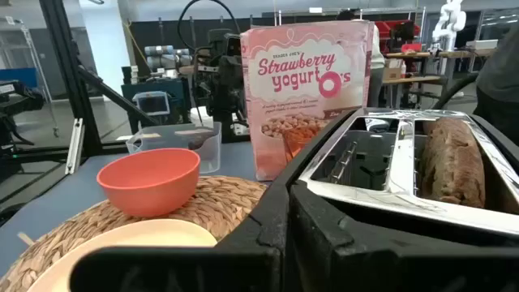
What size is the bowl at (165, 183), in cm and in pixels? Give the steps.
Real size ≈ 12.3 cm
Edge pixels: (104, 190), (197, 176)
Size in pixels = √((197 - 104)² + (190 - 176)²) = 94 px
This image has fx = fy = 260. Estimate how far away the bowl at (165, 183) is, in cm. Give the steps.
Distance = focal length × real size / size in pixels = 260 × 12.3 / 94 = 34.0 cm
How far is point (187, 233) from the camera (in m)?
0.332
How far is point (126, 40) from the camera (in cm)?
440.1
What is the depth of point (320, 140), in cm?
18.4
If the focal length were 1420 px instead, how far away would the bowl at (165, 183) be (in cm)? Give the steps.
Distance = focal length × real size / size in pixels = 1420 × 12.3 / 94 = 185.8 cm
